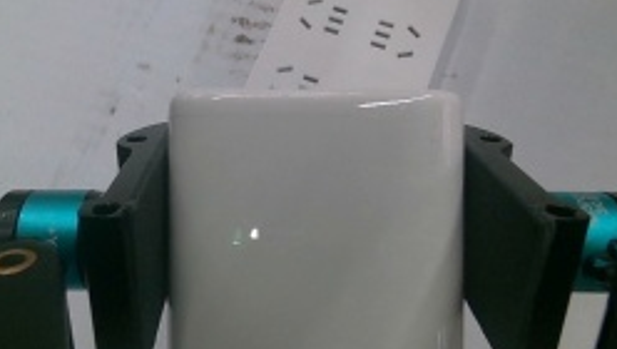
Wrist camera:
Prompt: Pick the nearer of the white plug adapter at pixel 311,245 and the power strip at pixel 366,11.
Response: I'd say the white plug adapter.

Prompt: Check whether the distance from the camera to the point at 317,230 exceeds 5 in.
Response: no

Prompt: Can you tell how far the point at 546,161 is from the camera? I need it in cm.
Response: I'd estimate 28.8 cm.

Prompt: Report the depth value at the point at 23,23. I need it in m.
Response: Looks like 0.321 m.

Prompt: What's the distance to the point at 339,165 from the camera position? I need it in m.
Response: Depth: 0.094 m.

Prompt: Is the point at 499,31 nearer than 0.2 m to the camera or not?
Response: no

